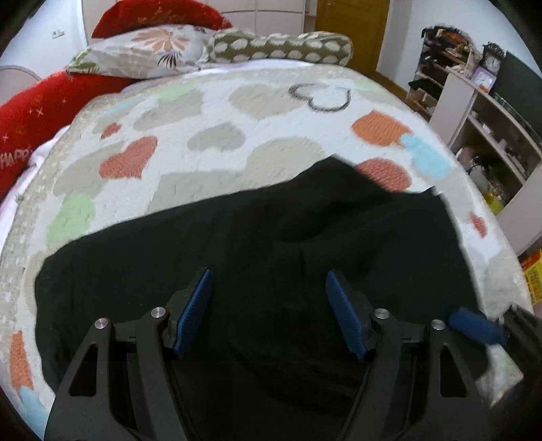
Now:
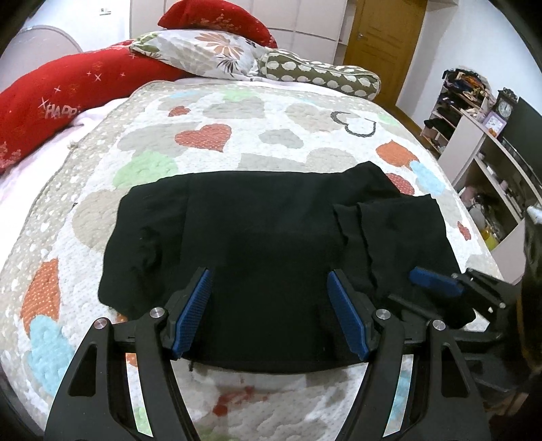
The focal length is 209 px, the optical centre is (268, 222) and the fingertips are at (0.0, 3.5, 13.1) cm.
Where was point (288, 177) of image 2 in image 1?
[206, 207]
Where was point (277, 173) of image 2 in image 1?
[193, 205]
